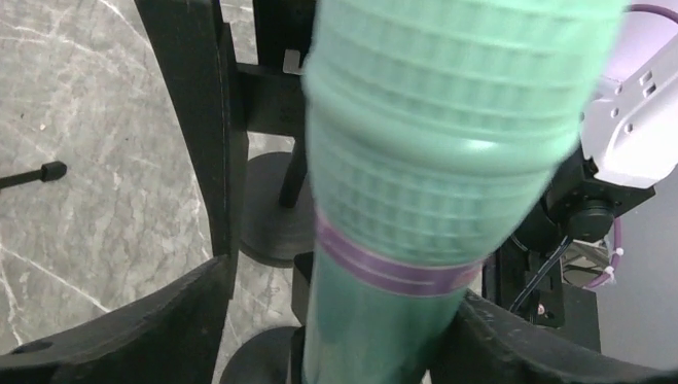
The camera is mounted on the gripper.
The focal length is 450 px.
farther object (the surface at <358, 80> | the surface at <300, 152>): the surface at <300, 152>
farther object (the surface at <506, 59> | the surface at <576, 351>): the surface at <576, 351>
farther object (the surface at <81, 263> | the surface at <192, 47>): the surface at <81, 263>
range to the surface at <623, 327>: 17.5 in
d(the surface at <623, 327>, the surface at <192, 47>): 19.4 in
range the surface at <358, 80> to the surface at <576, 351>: 2.4 in
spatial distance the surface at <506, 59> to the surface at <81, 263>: 15.0 in
